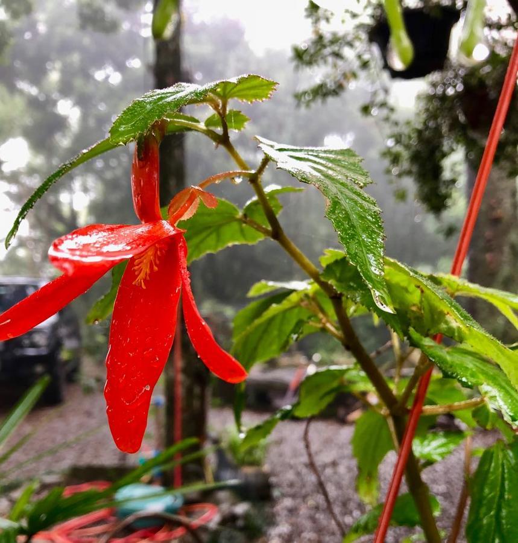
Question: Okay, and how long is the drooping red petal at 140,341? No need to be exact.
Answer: Around 5 cm

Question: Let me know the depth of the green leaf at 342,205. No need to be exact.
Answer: Around 16 cm

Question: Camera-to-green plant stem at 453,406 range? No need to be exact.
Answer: Around 21 cm

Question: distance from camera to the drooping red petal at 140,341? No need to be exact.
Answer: Around 16 cm

